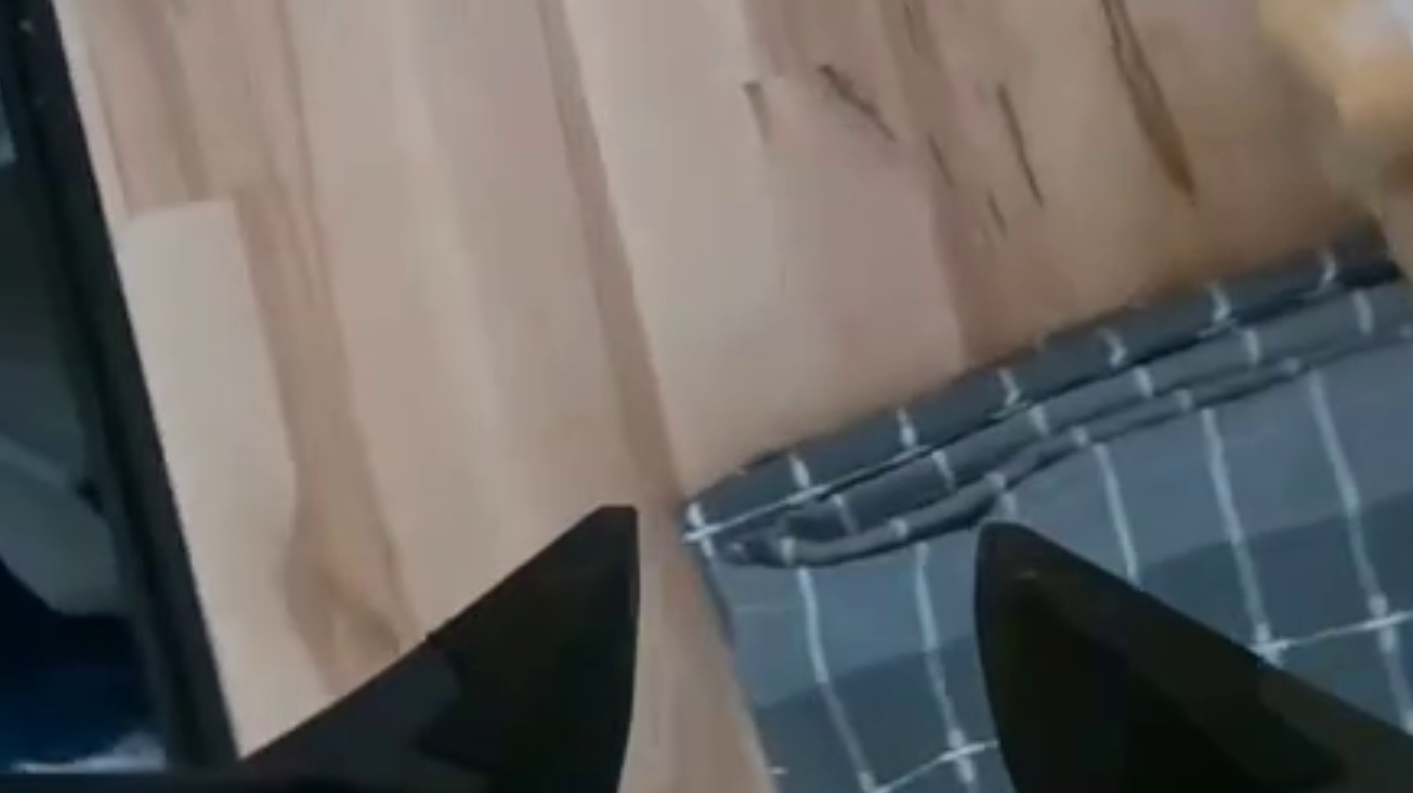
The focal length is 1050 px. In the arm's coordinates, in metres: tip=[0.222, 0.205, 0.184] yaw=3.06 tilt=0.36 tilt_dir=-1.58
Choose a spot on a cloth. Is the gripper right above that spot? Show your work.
Cloth: pixel (1265, 440)
Spot straight below the gripper: (768, 437)
Offset right in the picture ≈ 0.136 m
Offset up in the picture ≈ 0.000 m
Picture right, in the arm's axes = (cos(yaw), sin(yaw)) = (cos(3.06), sin(3.06)) = (-0.997, 0.082)
Picture up, in the arm's axes = (-sin(yaw), cos(yaw)) = (-0.082, -0.997)
Move = offset right × picture right + offset up × picture up = 0.136 × (-0.997, 0.082) + 0.000 × (-0.082, -0.997) = (-0.136, 0.011) m
New position = tip + move = (0.222, 0.205) + (-0.136, 0.011) = (0.086, 0.216) m
Length of the move = √((-0.136)² + 0.011²) = 0.136 m
Lined up (within 0.02 m)? 0.136 ≥ 0.02, so no
